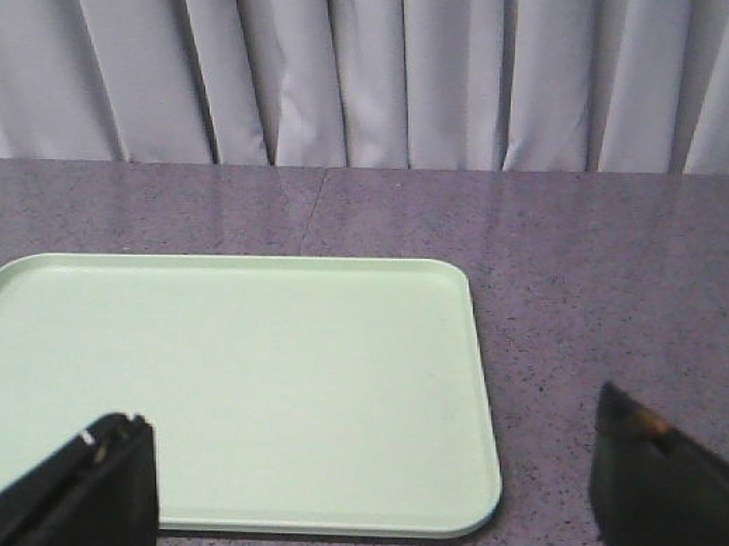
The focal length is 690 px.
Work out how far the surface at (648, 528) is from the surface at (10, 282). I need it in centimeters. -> Roughly 57.1cm.
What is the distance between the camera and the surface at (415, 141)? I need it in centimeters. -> That's 77.2cm.
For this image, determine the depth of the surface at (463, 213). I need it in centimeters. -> It's about 68.4cm away.
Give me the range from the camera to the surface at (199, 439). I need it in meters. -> Its depth is about 0.410m.
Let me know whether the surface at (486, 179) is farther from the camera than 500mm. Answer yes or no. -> yes
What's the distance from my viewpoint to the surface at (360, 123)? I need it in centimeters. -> Roughly 76.7cm from the viewpoint.
